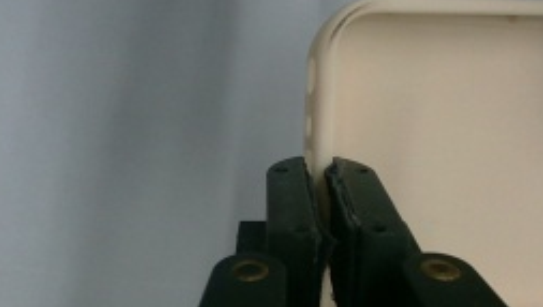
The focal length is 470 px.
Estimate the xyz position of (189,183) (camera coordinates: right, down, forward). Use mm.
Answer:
(-32, 12, 186)

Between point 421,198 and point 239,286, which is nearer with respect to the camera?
point 239,286

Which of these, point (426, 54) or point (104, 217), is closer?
point (426, 54)

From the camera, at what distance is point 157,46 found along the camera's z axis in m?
0.189

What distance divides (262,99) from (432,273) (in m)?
0.154

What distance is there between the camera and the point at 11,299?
5.81 inches

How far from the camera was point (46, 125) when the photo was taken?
6.38 inches

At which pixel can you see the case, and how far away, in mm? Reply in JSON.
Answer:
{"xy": [466, 149], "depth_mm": 98}

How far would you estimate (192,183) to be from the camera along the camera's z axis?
0.186m

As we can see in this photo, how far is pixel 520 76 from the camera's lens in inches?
3.83

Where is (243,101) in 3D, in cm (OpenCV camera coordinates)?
(-1.2, -2.2, 20.6)

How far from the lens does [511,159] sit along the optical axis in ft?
0.325

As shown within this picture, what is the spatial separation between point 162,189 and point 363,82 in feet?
0.354

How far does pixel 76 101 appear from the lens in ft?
0.553

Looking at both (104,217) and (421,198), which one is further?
(104,217)

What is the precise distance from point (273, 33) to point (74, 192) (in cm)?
11.4

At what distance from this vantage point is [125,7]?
18.5 centimetres
